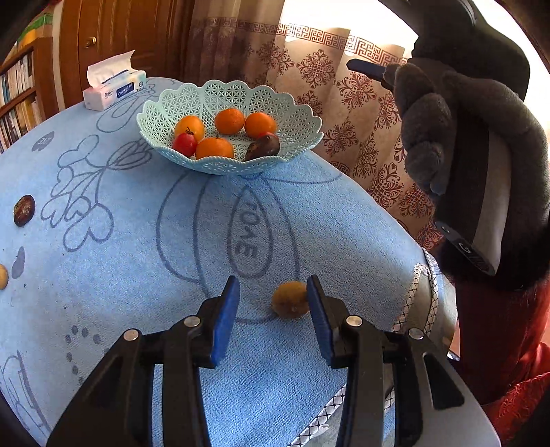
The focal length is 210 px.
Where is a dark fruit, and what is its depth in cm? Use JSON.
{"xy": [263, 147], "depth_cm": 20.9}
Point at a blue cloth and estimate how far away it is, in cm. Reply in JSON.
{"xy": [138, 275], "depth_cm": 13.3}
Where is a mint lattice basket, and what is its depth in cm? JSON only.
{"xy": [302, 116], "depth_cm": 25.7}
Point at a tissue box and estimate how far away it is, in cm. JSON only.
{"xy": [115, 90], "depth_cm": 26.5}
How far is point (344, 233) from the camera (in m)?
0.194
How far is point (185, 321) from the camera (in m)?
0.074
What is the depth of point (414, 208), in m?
0.486
